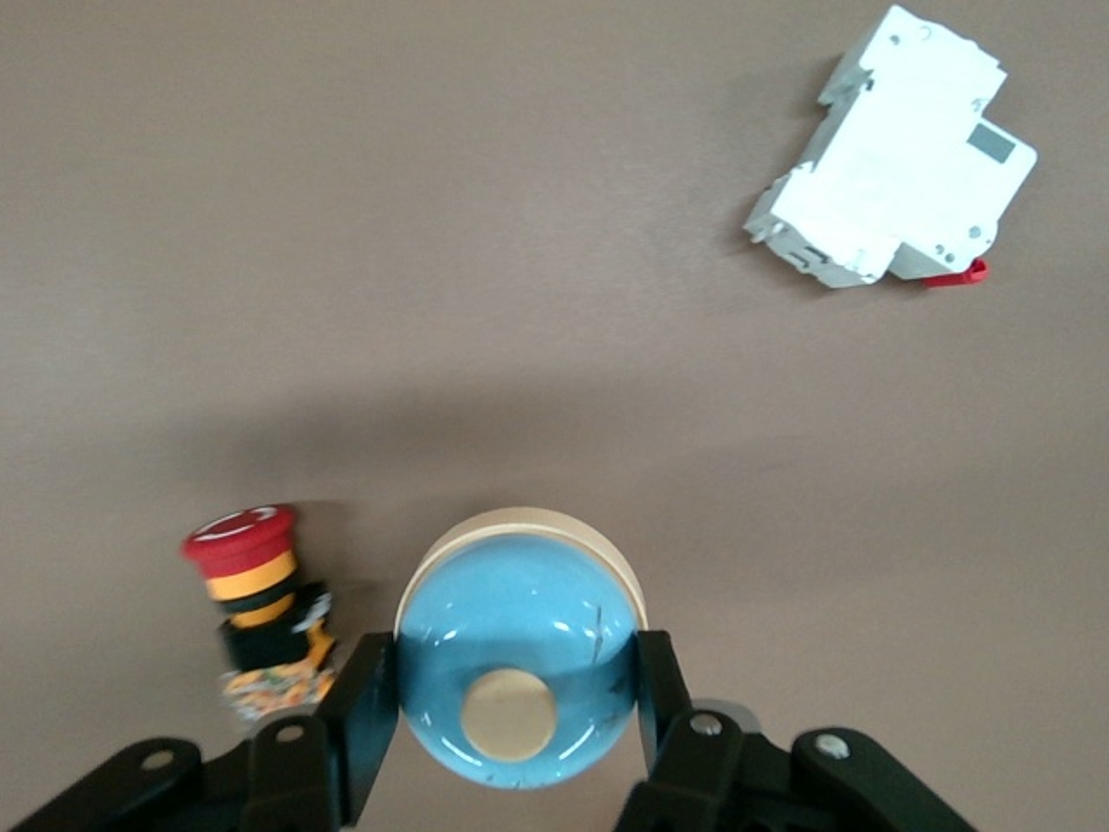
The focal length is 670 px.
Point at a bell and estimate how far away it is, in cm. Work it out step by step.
Position in the image: (513, 650)
Edges: (495, 788), (538, 509)
Span in the image = √((538 − 495)² + (788 − 509)²) = 282 px
True span ≈ 6.2 cm
Distance = focal length × true span / span in the image = 670 × 6.2 / 282 = 14.7 cm
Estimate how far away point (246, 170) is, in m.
0.246
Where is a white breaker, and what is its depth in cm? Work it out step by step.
Position in the image: (891, 156)
Edges: (822, 120), (999, 223)
Span in the image = √((999 − 822)² + (223 − 120)²) = 205 px
True span ≈ 6.6 cm
Distance = focal length × true span / span in the image = 670 × 6.6 / 205 = 21.6 cm
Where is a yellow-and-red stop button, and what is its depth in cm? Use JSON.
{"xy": [260, 598], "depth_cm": 24.0}
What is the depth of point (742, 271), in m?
0.251
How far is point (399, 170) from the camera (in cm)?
24.6
